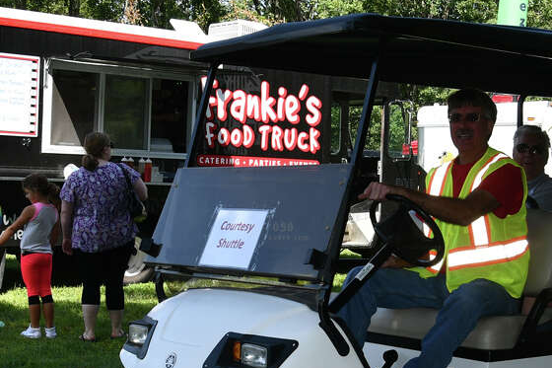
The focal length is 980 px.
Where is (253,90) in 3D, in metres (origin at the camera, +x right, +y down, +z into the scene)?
(-0.15, -0.65, 6.87)

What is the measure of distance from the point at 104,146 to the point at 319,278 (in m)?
4.46

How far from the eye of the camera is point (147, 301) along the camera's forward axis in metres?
10.2

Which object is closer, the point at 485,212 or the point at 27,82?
the point at 485,212

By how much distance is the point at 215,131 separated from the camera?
391 inches

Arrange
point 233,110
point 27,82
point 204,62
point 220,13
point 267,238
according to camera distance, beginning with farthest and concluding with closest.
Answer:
point 220,13
point 27,82
point 233,110
point 204,62
point 267,238

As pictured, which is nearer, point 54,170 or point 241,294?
point 241,294

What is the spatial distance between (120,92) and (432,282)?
26.4ft

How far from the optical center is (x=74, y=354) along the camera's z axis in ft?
24.5

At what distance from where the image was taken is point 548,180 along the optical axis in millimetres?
6401

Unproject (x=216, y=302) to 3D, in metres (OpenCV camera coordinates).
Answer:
(-0.24, 0.49, 4.10)

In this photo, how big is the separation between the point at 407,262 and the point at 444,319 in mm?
436

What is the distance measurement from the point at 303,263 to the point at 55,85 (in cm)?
812

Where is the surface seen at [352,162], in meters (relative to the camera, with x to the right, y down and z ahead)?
(0.31, -0.09, 3.95)

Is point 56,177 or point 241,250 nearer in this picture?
point 241,250

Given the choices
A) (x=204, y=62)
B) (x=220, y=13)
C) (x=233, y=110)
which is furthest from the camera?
(x=220, y=13)

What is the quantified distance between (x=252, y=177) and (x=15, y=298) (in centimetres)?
682

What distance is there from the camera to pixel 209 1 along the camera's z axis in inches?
1201

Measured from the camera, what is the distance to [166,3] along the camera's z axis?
98.0 ft

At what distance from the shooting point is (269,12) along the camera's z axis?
32.4 meters

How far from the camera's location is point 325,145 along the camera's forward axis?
12135mm

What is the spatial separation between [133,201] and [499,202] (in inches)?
165

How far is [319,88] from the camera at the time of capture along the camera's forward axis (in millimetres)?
5768
